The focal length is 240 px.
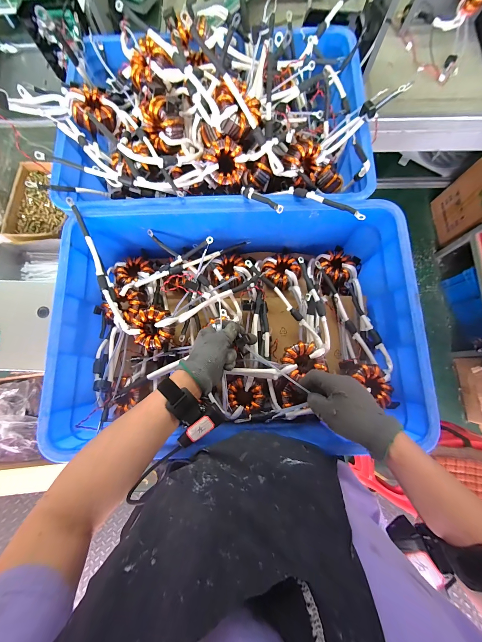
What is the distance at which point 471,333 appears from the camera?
1289mm

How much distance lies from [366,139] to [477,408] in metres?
1.506

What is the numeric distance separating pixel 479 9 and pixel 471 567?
1357 millimetres

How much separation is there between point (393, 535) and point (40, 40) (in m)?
1.241

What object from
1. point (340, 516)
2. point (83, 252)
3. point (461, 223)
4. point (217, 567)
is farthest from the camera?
point (461, 223)

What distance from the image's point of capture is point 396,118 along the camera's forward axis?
0.737m

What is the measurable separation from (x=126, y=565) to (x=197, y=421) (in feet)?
0.599

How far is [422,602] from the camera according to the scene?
16.7 cm

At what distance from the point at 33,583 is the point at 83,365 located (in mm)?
324

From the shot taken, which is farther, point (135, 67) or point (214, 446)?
point (135, 67)

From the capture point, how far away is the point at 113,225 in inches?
18.73

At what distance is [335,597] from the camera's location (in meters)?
0.157

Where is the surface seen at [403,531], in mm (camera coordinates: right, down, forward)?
(184, 238, 273)

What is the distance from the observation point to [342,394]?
0.310 meters

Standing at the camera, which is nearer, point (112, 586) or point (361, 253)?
point (112, 586)

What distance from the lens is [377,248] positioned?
0.496 metres

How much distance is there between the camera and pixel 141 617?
13.8 cm

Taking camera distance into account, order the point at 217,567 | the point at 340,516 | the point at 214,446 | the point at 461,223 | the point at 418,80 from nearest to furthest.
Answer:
the point at 217,567 → the point at 340,516 → the point at 214,446 → the point at 418,80 → the point at 461,223

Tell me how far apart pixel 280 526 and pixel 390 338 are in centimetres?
38.2

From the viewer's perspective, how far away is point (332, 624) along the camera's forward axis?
14.5 cm

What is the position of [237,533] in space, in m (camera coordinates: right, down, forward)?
(-0.003, 0.146, 0.167)

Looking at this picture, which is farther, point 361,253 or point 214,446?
point 361,253

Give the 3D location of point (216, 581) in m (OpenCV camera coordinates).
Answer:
(-0.015, 0.152, 0.141)
